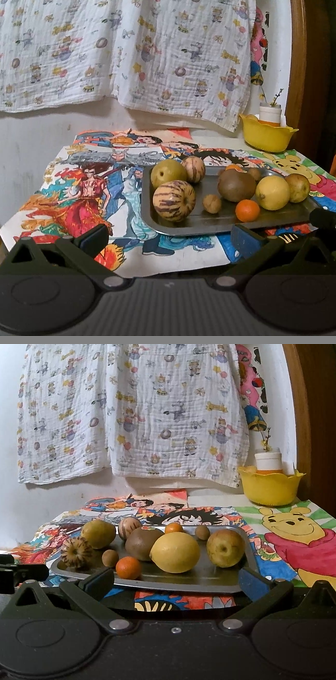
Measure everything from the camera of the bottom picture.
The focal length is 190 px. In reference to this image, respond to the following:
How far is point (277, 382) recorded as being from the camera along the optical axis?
509 millimetres

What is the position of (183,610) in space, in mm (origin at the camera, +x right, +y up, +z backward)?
(15, -103, -184)

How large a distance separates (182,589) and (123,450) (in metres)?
0.51

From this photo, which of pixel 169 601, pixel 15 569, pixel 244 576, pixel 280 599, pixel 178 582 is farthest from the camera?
pixel 178 582

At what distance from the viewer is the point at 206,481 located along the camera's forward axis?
25.68 inches

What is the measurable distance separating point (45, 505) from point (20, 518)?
0.23 meters

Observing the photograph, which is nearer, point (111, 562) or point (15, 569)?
point (15, 569)

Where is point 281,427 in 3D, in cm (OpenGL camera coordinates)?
(40.5, 31.4, -56.7)

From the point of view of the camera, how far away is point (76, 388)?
58.5 centimetres

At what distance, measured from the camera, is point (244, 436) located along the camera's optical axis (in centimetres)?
56.7

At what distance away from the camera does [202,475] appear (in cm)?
62.9

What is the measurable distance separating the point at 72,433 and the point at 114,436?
21.6cm

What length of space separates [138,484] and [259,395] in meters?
0.55

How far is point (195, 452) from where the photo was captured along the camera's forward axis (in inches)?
24.07

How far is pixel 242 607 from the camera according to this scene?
177 mm

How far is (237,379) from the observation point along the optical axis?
20.46 inches

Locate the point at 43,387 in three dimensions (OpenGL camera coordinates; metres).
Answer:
(-0.544, 0.547, -0.576)

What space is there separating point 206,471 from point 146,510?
0.24 meters

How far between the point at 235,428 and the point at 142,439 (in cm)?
30.6

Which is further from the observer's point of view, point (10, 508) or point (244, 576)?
point (10, 508)

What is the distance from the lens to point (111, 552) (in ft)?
0.92

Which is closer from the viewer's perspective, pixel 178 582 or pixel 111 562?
pixel 178 582

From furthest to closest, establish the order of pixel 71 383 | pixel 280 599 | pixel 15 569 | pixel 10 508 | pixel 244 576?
pixel 10 508 → pixel 71 383 → pixel 15 569 → pixel 244 576 → pixel 280 599
